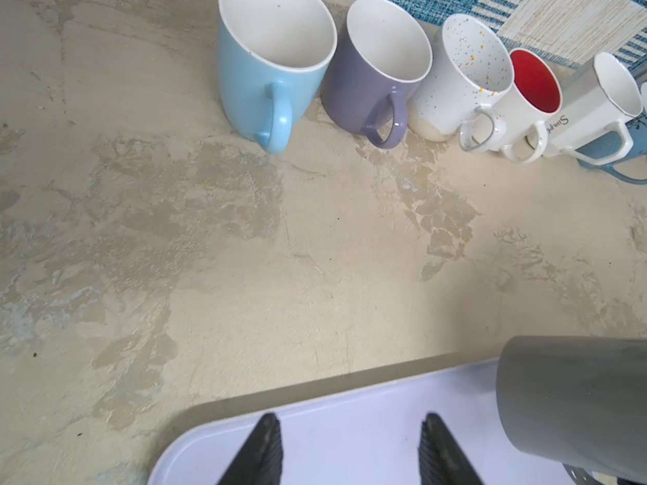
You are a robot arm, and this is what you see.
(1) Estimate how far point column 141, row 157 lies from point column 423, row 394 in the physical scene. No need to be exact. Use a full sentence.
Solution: Measured in 3D, the distance from point column 423, row 394 to point column 141, row 157 is 30cm.
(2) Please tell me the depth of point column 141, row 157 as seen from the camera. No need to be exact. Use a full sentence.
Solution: Looking through the camera, point column 141, row 157 is about 29cm away.
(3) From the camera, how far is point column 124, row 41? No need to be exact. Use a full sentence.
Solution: Point column 124, row 41 lies at roughly 32cm from the camera.
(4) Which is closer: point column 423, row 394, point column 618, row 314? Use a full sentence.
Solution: Of the two, point column 423, row 394 and point column 618, row 314, the one nearest the camera is point column 423, row 394.
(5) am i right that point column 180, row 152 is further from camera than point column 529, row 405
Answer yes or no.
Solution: Yes
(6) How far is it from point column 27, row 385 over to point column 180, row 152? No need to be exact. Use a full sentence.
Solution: Going straight from point column 27, row 385 to point column 180, row 152 covers 18cm.
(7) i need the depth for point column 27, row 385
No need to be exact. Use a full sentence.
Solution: The camera sees point column 27, row 385 at a depth of 23cm.
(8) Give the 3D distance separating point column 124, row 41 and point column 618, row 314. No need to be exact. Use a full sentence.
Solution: Point column 124, row 41 and point column 618, row 314 are 62cm apart.
